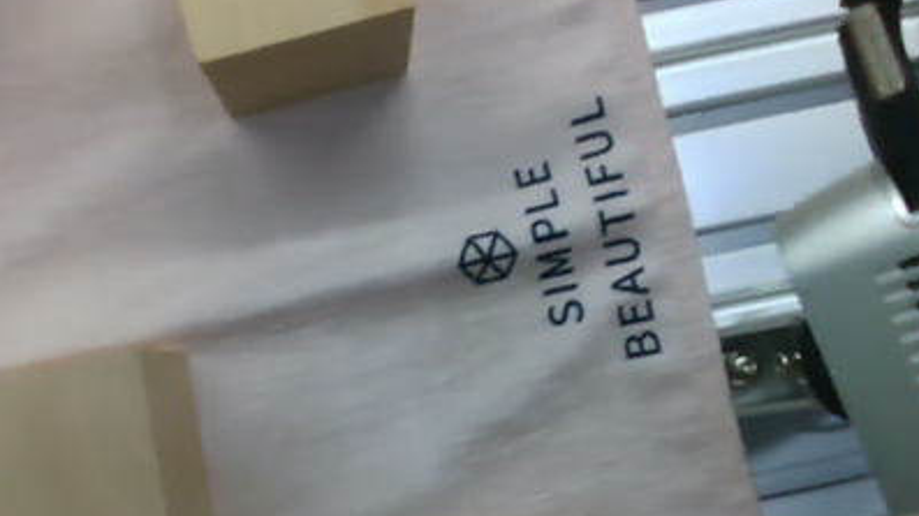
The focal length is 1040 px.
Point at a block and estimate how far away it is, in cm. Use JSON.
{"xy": [297, 1], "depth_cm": 27.0}
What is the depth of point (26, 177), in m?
0.32
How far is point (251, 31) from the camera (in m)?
0.27
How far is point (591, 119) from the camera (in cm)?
32.7
